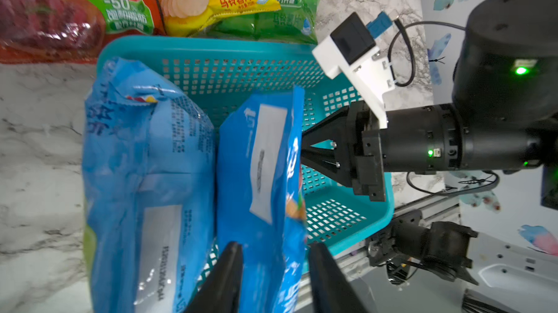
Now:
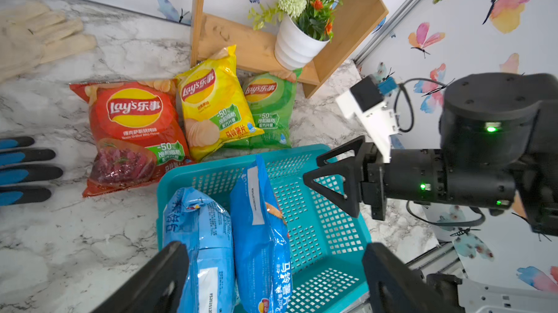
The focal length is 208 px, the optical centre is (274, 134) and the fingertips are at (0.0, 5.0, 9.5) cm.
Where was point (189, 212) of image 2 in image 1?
[135, 106]
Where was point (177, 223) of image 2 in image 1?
[108, 122]
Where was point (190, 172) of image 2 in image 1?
[156, 48]
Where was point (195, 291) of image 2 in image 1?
[134, 238]
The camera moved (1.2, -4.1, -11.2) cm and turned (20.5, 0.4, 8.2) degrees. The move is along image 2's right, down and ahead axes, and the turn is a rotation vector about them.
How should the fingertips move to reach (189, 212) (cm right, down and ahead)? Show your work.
Match in image 1: (135, 106)
Lens distortion: small
With the camera's turn undone = (135, 106) rotated by (-20.5, -0.4, -8.2) degrees = (131, 203)
Shift in x = 131 - 189 = -58 px
Pixels from centre = 131 - 274 = -143 px
Depth = (focal length * move right - pixels from centre * move ahead) / shift = (208 * 1.2 - (-143) * (-11.2)) / (-58) = (249.6 - 1601.6) / (-58) = -1352 / (-58) = 23.3 cm
Right of the camera ≈ -9.5 cm
Down from the camera ≈ 8.2 cm
From the fingertips = (right, down, depth) - fingertips = (-9.5, 8.2, 23.3) - (0.0, 5.0, 9.5) = (-9.5, 3.2, 13.8) cm
Between the fingers? no
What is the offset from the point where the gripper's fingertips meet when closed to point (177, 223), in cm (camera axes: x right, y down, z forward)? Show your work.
Match in image 1: (108, 122)
Lens distortion: small
With the camera's turn undone = (108, 122) rotated by (-20.5, -0.4, -8.2) degrees = (100, 225)
Shift in x = 100 - 177 = -77 px
Pixels from centre = 100 - 274 = -174 px
Depth = (focal length * move right - pixels from centre * move ahead) / shift = (208 * 1.2 - (-174) * (-11.2)) / (-77) = (249.6 - 1948.8) / (-77) = -1699.2 / (-77) = 22.1 cm
Right of the camera ≈ -10.4 cm
Down from the camera ≈ 8.9 cm
From the fingertips = (right, down, depth) - fingertips = (-10.4, 8.9, 22.1) - (0.0, 5.0, 9.5) = (-10.4, 3.9, 12.6) cm
Between the fingers? no
